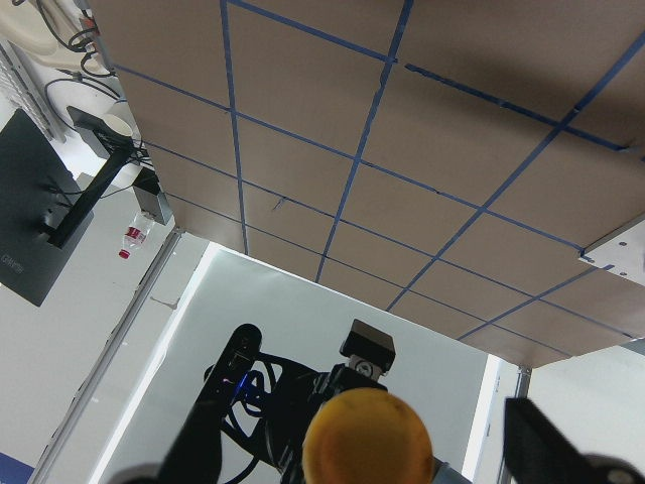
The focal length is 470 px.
Please verify whether the lens is less than 10 inches from point [327, 85].
Answer:
No
Could you figure out which of point [460, 35] and point [529, 292] is farther away? Answer in a sentence.
Answer:
Point [529, 292] lies farther out.
I need to know which is nearer the camera, point [401, 147] or point [490, 304]. Tell me briefly.
Answer:
Going with point [401, 147].
Looking at this photo, is point [453, 140] or point [379, 251] farther from where the picture was taken? Answer in a sentence.
Answer:
Point [379, 251] is the farther one.
Using depth, how far is point [379, 251] from point [460, 35]? Answer in a sentence.
Answer:
My estimate is 25.1 inches.
